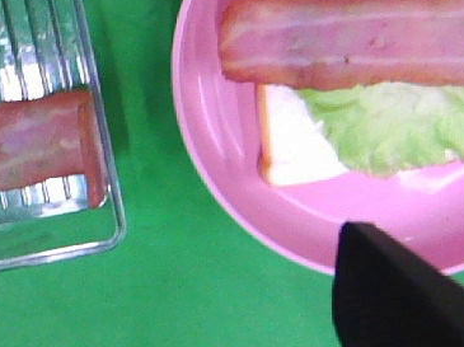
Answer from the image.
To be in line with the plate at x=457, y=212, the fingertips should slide 15.8 cm to the right.
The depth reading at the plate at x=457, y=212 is 32.3 cm.
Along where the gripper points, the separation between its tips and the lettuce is 17.3 cm.
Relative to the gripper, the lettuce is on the right.
